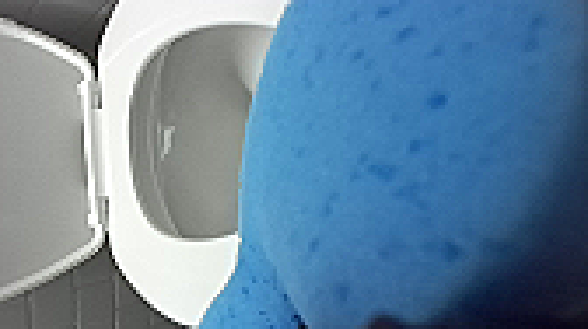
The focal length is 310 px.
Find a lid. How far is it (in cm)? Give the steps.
Location: (50, 236)
Endpoints: (52, 43), (52, 278)
Size in pixels = 278 − 43 = 235 px
Real size ≈ 32.6 cm
Distance from the camera = focal length × real size / size in pixels = 310 × 32.6 / 235 = 43.0 cm
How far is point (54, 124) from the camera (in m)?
0.431
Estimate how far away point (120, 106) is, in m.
0.411
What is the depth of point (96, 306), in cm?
74.8
